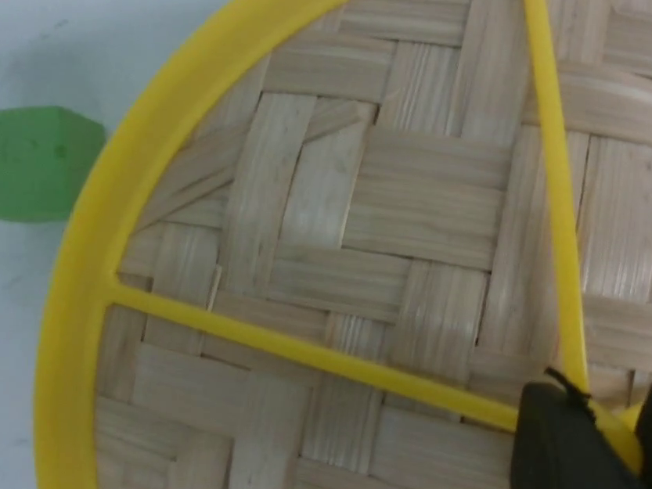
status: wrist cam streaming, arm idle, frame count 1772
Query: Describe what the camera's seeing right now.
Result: A close-up of a woven, light wood-colored surface with a yellow spoked ring over it, a green block off to the left on a pale surface, and a dark gripper part at the lower right.
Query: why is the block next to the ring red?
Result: It's green, not red.
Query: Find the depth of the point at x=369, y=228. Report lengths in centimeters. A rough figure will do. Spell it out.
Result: Fourteen centimetres.
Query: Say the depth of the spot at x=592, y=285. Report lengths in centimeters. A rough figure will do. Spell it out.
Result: Fourteen centimetres.
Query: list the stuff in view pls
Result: A yellow ring with spokes, a woven natural-fiber surface, a green block, a pale surface and part of a dark gripper.
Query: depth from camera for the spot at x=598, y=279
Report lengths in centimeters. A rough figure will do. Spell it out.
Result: Fourteen centimetres.
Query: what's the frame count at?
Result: 1772 frames
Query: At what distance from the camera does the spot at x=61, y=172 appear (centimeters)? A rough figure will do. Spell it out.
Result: Twenty-three centimetres.
